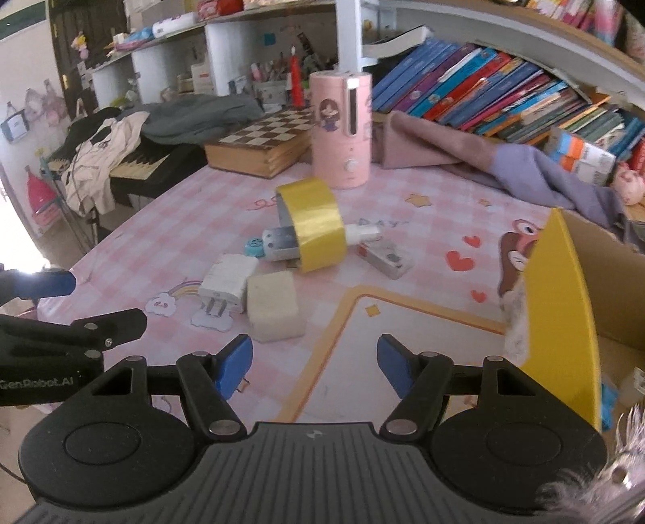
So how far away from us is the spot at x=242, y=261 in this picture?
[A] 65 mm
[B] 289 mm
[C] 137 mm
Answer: [B]
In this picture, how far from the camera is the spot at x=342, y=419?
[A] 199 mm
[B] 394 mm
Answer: [A]
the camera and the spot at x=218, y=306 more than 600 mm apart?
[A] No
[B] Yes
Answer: [A]
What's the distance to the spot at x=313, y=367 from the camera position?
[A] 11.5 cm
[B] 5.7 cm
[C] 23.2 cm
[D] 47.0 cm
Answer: [C]
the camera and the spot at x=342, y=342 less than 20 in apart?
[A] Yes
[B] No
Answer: [A]
